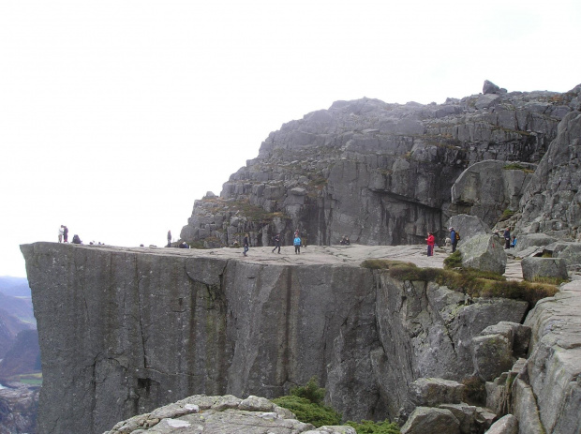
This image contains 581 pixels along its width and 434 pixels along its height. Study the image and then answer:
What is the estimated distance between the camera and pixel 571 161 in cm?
3391

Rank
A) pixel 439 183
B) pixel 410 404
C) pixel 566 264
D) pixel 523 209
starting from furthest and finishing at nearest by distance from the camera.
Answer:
pixel 439 183 > pixel 523 209 > pixel 566 264 > pixel 410 404

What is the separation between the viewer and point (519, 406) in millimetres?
10086

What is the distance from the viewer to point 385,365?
24328 millimetres

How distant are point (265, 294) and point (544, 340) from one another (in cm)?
1769

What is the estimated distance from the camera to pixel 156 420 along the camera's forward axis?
37.7ft

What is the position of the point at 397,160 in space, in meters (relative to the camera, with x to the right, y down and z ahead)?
(14.62, -7.66, 62.25)

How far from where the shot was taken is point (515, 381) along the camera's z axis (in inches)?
424

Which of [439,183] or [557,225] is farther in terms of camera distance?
[439,183]

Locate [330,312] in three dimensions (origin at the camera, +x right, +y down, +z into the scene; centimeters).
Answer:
(230, 551, 2634)

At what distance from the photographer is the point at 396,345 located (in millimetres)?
22422

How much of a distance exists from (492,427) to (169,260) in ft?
74.4

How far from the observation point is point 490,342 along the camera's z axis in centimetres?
1271

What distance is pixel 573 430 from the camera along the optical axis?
7875 millimetres

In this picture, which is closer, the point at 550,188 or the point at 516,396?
the point at 516,396

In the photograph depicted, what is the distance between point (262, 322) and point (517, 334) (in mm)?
15698

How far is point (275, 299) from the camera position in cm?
2647

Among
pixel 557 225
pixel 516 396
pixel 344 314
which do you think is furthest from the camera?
pixel 557 225

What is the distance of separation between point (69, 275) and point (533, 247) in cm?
2795

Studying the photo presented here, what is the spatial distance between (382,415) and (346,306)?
5.96 m

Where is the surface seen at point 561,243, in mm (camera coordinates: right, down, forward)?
(13611, 1316, 22922)

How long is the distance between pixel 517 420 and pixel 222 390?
21433 millimetres

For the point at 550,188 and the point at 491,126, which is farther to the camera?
the point at 491,126
